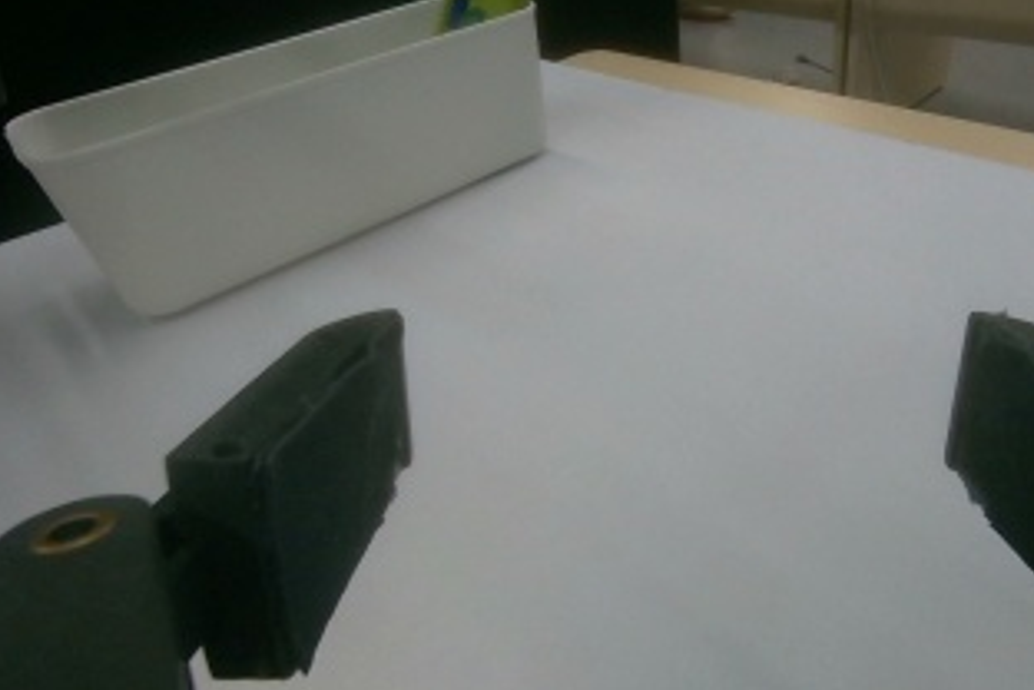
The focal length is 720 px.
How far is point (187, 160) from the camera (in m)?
0.339
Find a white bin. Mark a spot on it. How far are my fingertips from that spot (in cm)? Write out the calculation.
Where the fingertips would meet: at (672, 344), depth: about 11.2 cm
White bin: at (223, 164), depth: about 35.1 cm
Forward = object depth - fingertip depth = 35.1 - 11.2 = 23.9 cm
Right of the fingertips: about -20.0 cm
Down from the fingertips: about -7.4 cm
Total distance = sqrt(forward^2 + right^2 + down^2) = sqrt(23.9^2 + (-20.0)^2 + (-7.4)^2) = 32.0 cm
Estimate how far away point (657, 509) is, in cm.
24.1
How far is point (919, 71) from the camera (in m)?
2.093
